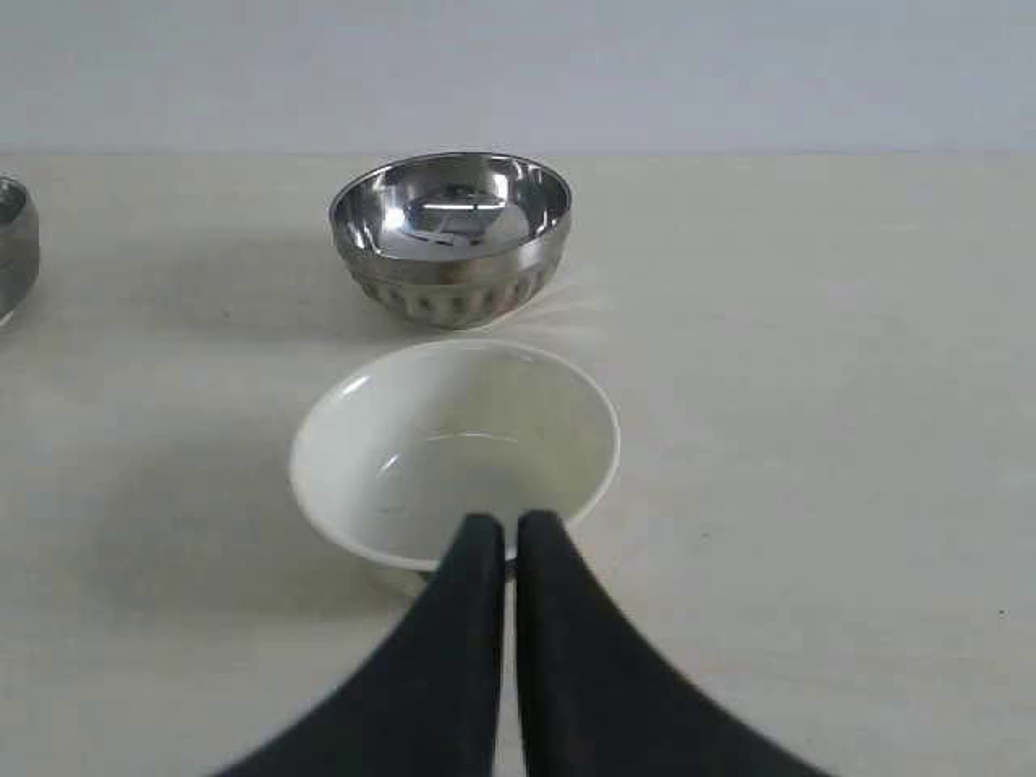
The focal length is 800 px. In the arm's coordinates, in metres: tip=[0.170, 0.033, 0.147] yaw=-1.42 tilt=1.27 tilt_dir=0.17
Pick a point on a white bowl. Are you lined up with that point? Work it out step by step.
White bowl: at (455, 449)
Going straight down, the gripper lands: below the image
Gap right in the image ~ -0.034 m
Gap up in the image ~ 0.196 m
Image right, in the arm's axes = (cos(yaw), sin(yaw)) = (cos(-1.42), sin(-1.42)) = (0.150, -0.989)
Image up, in the arm's axes = (-sin(yaw), cos(yaw)) = (0.989, 0.150)
Move = gap right * image right + gap up * image up = -0.034 * (0.150, -0.989) + 0.196 * (0.989, 0.150) = (0.189, 0.063) m
New position = tip + move = (0.170, 0.033) + (0.189, 0.063) = (0.359, 0.096) m
Distance to move = sqrt(0.189**2 + 0.063**2) = 0.199 m
Lined up (within 0.02 m)? 0.199 >= 0.02, so no
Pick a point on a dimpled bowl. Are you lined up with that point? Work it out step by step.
Dimpled bowl: at (450, 232)
Going straight down, the gripper lands: below the image
Gap right in the image ~ -0.045 m
Gap up in the image ~ 0.365 m
Image right, in the arm's axes = (cos(yaw), sin(yaw)) = (cos(-1.42), sin(-1.42)) = (0.150, -0.989)
Image up, in the arm's axes = (-sin(yaw), cos(yaw)) = (0.989, 0.150)
Move = gap right * image right + gap up * image up = -0.045 * (0.150, -0.989) + 0.365 * (0.989, 0.150) = (0.354, 0.099) m
New position = tip + move = (0.170, 0.033) + (0.354, 0.099) = (0.524, 0.132) m
Distance to move = sqrt(0.354**2 + 0.099**2) = 0.368 m
Lined up (within 0.02 m)? 0.368 >= 0.02, so no
